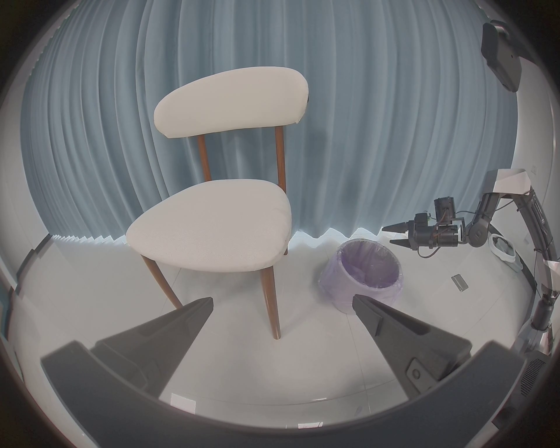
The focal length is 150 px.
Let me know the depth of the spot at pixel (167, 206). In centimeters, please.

It's 34.3 centimeters away.

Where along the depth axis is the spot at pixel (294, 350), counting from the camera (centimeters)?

Its depth is about 42.1 centimeters.

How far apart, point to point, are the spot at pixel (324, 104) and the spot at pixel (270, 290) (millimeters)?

My estimate is 642 millimeters.

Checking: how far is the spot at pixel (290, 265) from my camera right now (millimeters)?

Roughly 733 millimeters from the viewpoint.

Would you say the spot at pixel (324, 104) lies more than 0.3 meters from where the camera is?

yes

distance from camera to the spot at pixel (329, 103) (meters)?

The depth is 0.452 meters.

